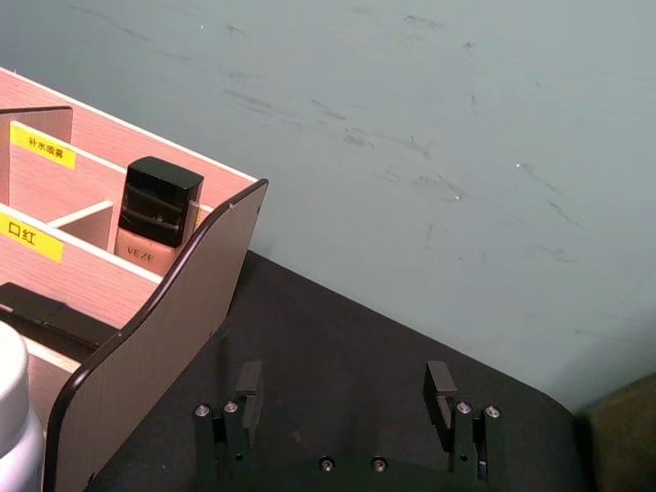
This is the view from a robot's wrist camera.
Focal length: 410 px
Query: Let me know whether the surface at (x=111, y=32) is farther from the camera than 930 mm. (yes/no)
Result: No
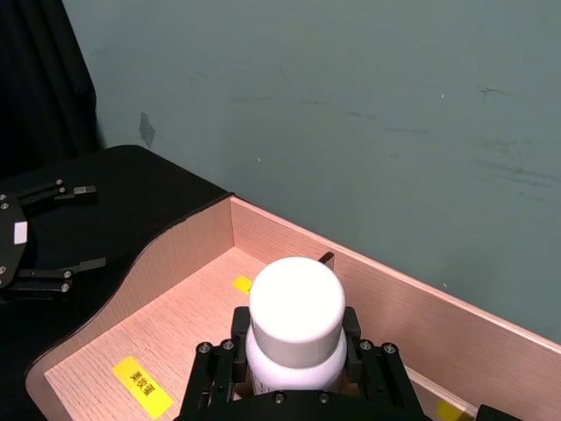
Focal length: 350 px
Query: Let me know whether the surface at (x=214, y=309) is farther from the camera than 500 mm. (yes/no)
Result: No
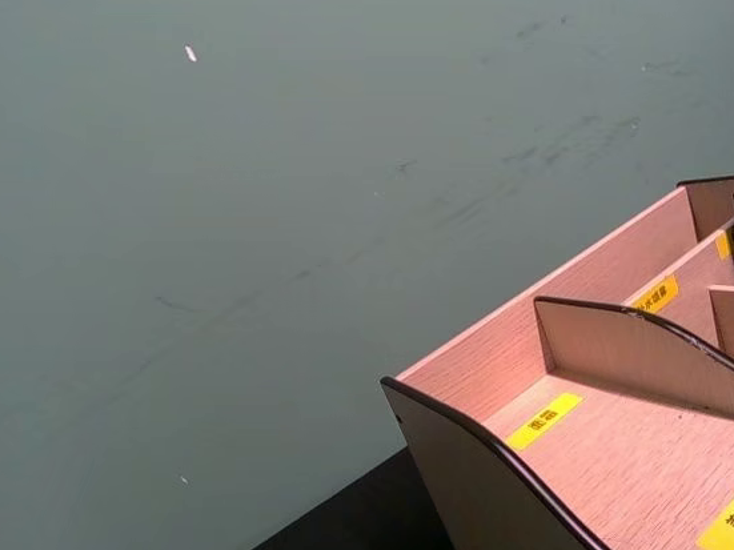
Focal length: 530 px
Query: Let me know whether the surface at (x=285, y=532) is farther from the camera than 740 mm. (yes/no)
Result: No
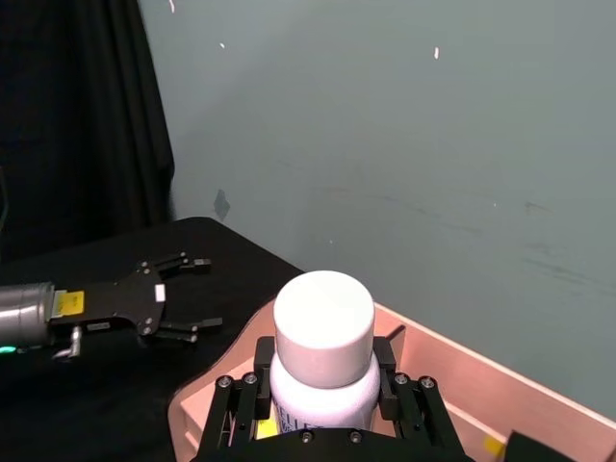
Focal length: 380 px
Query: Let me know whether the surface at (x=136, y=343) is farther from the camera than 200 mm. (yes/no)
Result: Yes
